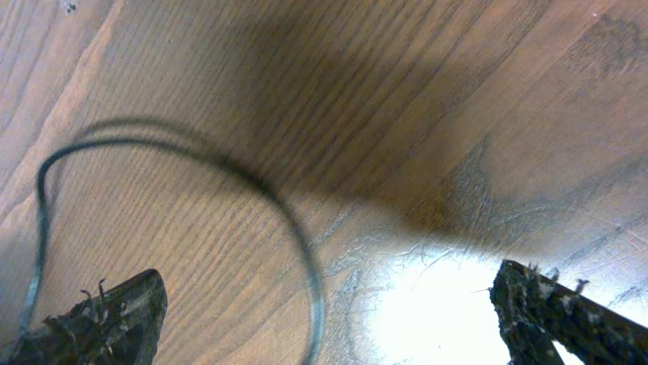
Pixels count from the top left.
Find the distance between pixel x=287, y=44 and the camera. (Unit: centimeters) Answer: Pixel x=287, y=44 appears at a camera distance of 15.0 cm.
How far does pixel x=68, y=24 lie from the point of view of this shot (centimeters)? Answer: The depth of pixel x=68, y=24 is 19.1 cm.
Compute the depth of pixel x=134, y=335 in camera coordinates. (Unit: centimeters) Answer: From the lens, pixel x=134, y=335 is about 8.2 cm away.
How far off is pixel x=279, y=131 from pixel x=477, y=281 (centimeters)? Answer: Measured in 3D, the distance from pixel x=477, y=281 to pixel x=279, y=131 is 10.7 cm.
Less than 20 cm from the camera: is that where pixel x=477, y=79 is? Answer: yes
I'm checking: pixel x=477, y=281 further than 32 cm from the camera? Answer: no
